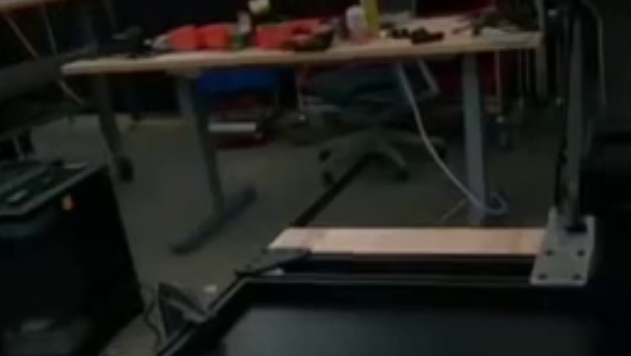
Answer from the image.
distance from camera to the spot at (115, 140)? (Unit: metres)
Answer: Somewhere near 4.374 m.
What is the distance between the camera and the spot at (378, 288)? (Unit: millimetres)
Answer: Roughly 748 mm from the viewpoint.
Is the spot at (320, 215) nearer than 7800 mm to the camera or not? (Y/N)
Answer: Y
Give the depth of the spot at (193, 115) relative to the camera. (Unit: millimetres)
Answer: Roughly 3548 mm from the viewpoint.
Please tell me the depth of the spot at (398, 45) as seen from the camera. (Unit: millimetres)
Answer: 2787 mm.
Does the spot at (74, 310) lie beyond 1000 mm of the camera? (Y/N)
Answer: Y
